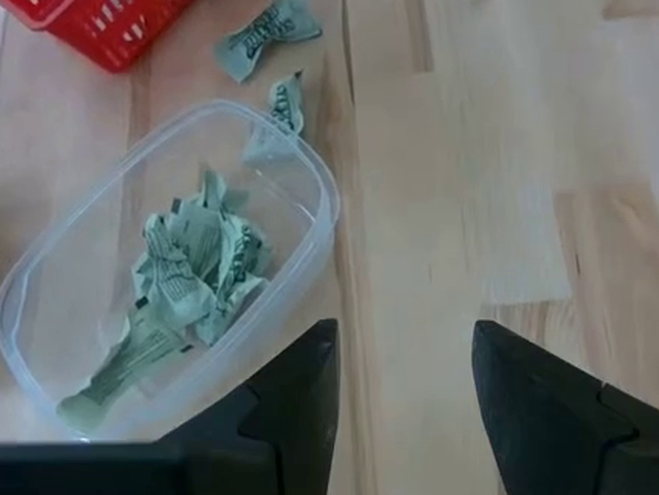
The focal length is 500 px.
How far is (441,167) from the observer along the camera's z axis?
0.782ft

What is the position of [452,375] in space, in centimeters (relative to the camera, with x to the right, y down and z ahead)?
(5.2, 5.4, 20.6)

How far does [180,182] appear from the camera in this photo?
271 millimetres

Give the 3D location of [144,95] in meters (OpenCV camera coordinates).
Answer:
(-0.108, -0.089, 0.297)

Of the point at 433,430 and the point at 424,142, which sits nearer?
the point at 433,430

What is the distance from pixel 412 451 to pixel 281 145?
0.508 feet

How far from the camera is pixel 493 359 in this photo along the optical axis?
0.294 feet

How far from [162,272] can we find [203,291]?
22mm

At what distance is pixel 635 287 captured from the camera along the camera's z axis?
7.87 inches

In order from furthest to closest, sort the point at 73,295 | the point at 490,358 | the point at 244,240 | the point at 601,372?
the point at 73,295 > the point at 244,240 > the point at 601,372 > the point at 490,358

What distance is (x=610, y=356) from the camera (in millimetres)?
194

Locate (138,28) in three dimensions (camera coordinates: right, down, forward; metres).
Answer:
(-0.110, -0.127, 0.294)

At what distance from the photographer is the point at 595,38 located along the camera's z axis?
0.242 metres

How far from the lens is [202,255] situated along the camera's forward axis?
23.4 cm

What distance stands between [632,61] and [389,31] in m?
0.125

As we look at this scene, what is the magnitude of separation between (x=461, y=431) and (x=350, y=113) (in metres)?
0.164

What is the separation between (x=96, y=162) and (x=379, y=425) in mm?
212

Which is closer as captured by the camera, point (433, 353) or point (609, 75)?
point (433, 353)

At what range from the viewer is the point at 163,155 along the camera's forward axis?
279mm

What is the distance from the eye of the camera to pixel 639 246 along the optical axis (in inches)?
8.06

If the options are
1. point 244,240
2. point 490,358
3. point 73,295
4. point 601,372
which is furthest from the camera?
point 73,295

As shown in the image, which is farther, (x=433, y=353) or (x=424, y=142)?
(x=424, y=142)

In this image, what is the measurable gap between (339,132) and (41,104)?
0.624 feet
